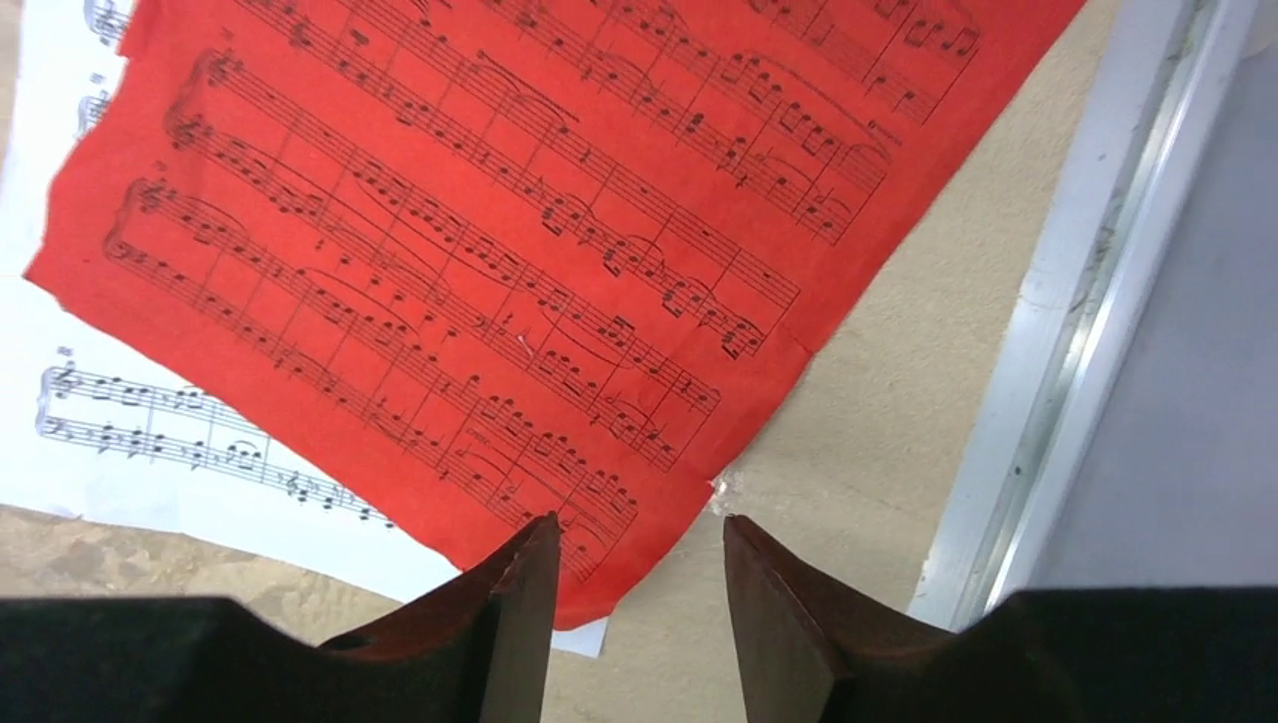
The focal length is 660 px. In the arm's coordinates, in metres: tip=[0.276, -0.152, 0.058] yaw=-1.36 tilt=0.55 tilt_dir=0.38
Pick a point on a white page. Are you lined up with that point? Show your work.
White page: pixel (130, 452)
Going straight down, the gripper lands at: (657, 460)
Gap right in the picture ≈ -0.175 m
Gap up in the picture ≈ -0.005 m
Picture right, in the arm's axes = (cos(yaw), sin(yaw)) = (cos(-1.36), sin(-1.36)) = (0.209, -0.978)
Picture up, in the arm's axes = (-sin(yaw), cos(yaw)) = (0.978, 0.209)
Move = gap right · picture right + gap up · picture up = -0.175 · (0.209, -0.978) + (-0.005) · (0.978, 0.209) = (-0.041, 0.170) m
New position = tip + move = (0.276, -0.152) + (-0.041, 0.170) = (0.235, 0.018) m
Length of the move = √((-0.041)² + 0.170²) = 0.175 m
Lined up (within 0.02 m)? 0.175 ≥ 0.02, so no
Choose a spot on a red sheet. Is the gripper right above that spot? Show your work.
Red sheet: pixel (495, 232)
Going straight down, the gripper lands at: (657, 460)
Gap right in the picture ≈ -0.047 m
Gap up in the picture ≈ 0.066 m
Picture right, in the arm's axes = (cos(yaw), sin(yaw)) = (cos(-1.36), sin(-1.36)) = (0.209, -0.978)
Picture up, in the arm's axes = (-sin(yaw), cos(yaw)) = (0.978, 0.209)
Move = gap right · picture right + gap up · picture up = -0.047 · (0.209, -0.978) + 0.066 · (0.978, 0.209) = (0.055, 0.060) m
New position = tip + move = (0.276, -0.152) + (0.055, 0.060) = (0.331, -0.092) m
Length of the move = √(0.055² + 0.060²) = 0.081 m
Lined up (within 0.02 m)? 0.081 ≥ 0.02, so no
